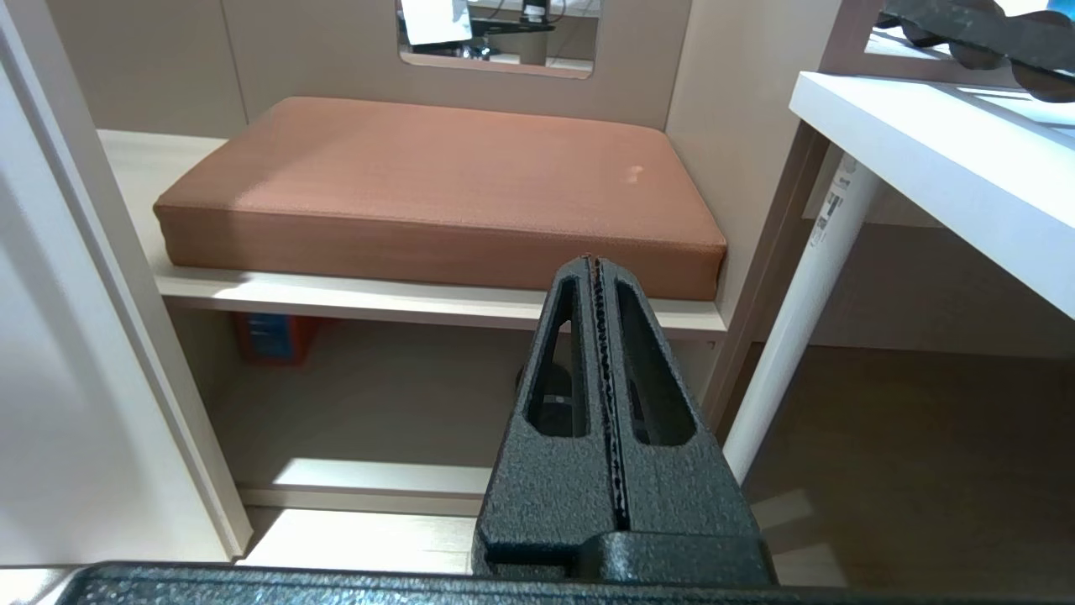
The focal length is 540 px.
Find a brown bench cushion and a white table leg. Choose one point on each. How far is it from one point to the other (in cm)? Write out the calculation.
Brown bench cushion: pixel (359, 187), depth ≈ 66.2 cm
White table leg: pixel (852, 187), depth ≈ 45.7 cm
Offset across the image ≈ 49.1 cm
Depth offset = 66.2 - 45.7 = 20.5 cm
Straight-line distance = √(offset across the image² + depth offset²) = √(49.1² + 20.5²) = 53.2 cm
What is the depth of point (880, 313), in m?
1.248
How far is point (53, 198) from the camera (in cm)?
45.6
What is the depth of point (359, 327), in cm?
108.9
